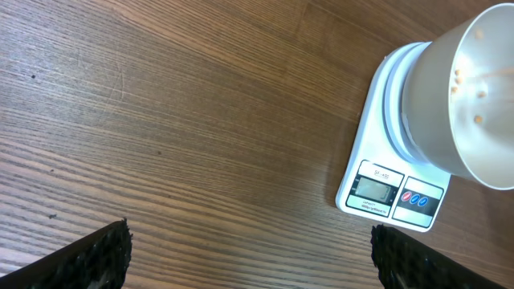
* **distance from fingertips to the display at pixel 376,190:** 0.241 m
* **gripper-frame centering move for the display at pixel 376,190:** 0.135 m right; 0.103 m down
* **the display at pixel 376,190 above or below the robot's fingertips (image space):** above
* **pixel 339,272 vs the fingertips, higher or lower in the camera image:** lower
